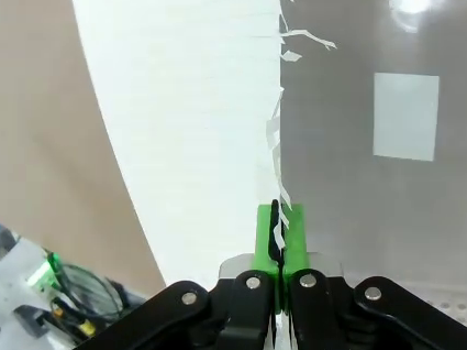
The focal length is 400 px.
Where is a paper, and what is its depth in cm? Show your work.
Location: (404, 97)
Edge pixels: (374, 114), (437, 118)
Size in pixels = √((437 - 374)² + (118 - 114)²) = 63 px
True size ≈ 3.5 cm
Distance = focal length × true size / size in pixels = 400 × 3.5 / 63 = 22.2 cm
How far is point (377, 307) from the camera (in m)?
0.09
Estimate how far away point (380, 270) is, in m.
0.26
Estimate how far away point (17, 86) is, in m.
0.36
